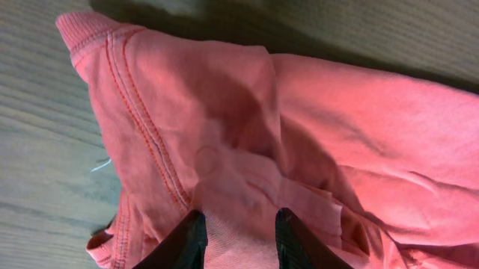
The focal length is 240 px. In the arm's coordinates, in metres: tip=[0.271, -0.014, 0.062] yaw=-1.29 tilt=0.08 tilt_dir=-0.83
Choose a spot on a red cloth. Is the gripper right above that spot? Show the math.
Red cloth: at (248, 131)
Going straight down, the gripper lands at: (236, 195)
Gap right in the picture ≈ 0.008 m
Gap up in the picture ≈ 0.018 m
Picture right, in the arm's axes = (cos(yaw), sin(yaw)) = (cos(-1.29), sin(-1.29)) = (0.277, -0.961)
Picture up, in the arm's axes = (-sin(yaw), cos(yaw)) = (0.961, 0.277)
Move = gap right × picture right + gap up × picture up = 0.008 × (0.277, -0.961) + 0.018 × (0.961, 0.277) = (0.020, -0.003) m
Goal = tip + move = (0.271, -0.014) + (0.020, -0.003) = (0.291, -0.017) m
Length of the move = √(0.020² + (-0.003)²) = 0.02022 m
Lined up (within 0.02 m)? 0.02022 ≥ 0.02, so no
